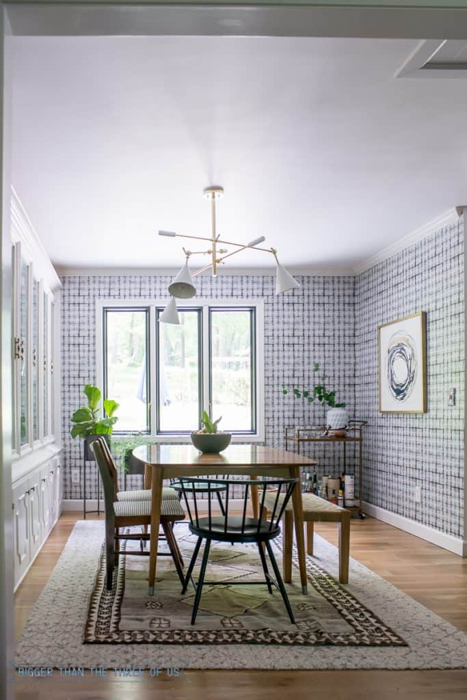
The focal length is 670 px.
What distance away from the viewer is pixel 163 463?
147 inches

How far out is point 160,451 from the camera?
459 cm

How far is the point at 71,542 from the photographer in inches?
213

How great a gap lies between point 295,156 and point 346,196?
0.88m

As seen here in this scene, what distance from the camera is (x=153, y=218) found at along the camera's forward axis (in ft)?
16.9

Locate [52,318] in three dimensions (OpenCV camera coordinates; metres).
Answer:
(-1.84, -0.32, 6.77)

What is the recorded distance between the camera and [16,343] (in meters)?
4.31

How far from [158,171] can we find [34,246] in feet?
4.59

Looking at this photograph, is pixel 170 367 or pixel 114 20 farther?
pixel 170 367

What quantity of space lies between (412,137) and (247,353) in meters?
4.05

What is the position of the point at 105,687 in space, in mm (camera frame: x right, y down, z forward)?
(-510, 1347, 2662)

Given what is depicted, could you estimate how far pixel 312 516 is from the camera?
4.04 m

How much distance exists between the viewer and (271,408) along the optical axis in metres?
7.22

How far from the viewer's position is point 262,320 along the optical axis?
7.27 meters

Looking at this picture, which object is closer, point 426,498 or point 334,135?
point 334,135

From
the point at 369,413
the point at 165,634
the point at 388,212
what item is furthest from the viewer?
the point at 369,413

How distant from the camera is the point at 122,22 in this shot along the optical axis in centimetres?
182

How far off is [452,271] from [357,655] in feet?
10.1

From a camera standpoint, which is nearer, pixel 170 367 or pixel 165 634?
pixel 165 634

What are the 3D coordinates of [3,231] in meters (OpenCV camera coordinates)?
(-0.61, -0.32, 1.77)

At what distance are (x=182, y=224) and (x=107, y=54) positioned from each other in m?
2.75

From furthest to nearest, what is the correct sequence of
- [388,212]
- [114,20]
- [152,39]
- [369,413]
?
[369,413], [388,212], [152,39], [114,20]

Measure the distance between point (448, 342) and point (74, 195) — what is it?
2.96 metres
